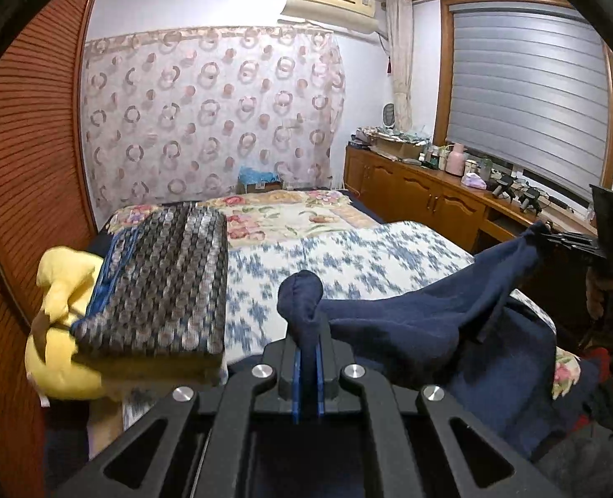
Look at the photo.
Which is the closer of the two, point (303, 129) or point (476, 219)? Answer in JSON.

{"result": "point (476, 219)"}

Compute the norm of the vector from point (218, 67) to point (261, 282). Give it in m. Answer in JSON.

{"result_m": 1.96}

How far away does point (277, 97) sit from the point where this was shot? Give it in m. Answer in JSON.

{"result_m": 1.85}

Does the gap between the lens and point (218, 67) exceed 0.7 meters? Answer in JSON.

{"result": true}

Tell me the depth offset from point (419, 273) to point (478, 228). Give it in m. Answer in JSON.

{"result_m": 0.78}

